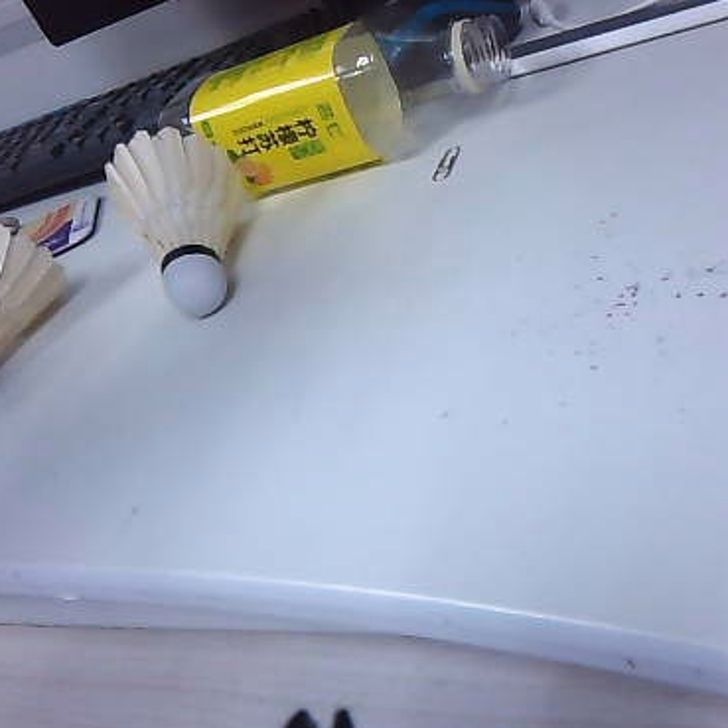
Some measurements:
(1) Which way to the yellow label from the tool tip, left or right?
Solution: left
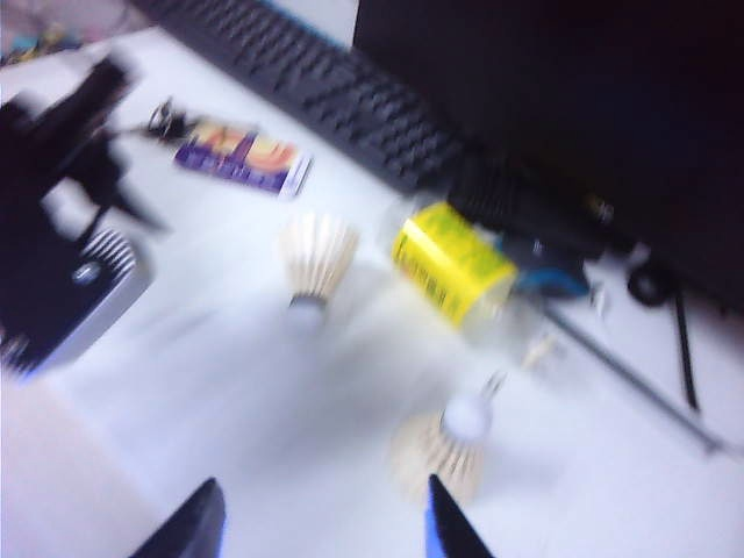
(2) Which way to the shuttlecock at <316, 243> from the tool tip, left or right?
Solution: left
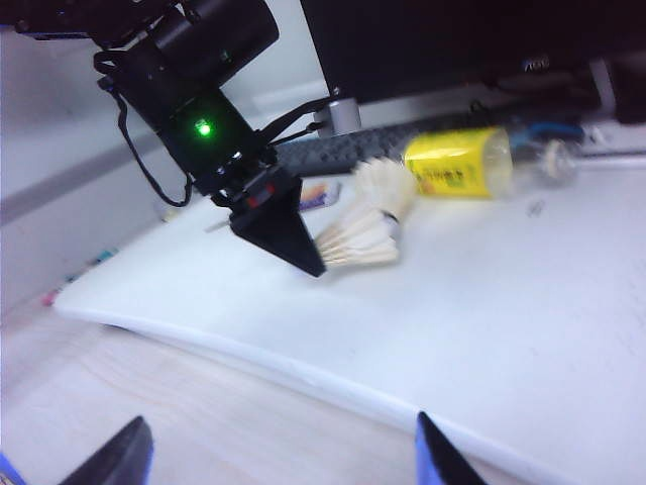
(3) Which way to the yellow label at <445, 161> from the tool tip, left or right?
Solution: right
